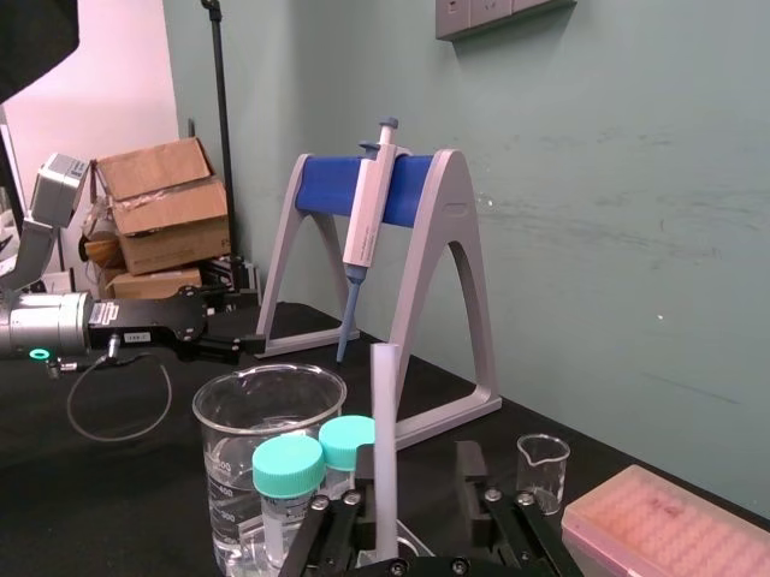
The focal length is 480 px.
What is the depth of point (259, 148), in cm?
161.7
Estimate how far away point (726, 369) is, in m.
0.60
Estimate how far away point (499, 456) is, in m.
0.44
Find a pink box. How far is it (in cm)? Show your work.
Position in the image: (638, 525)
Edge pixels: (562, 521), (744, 521)
Size in pixels = 744 - 562 = 182 px
True size ≈ 10.9 cm
Distance from the camera = focal length · true size / size in pixels = 480 · 10.9 / 182 = 28.7 cm
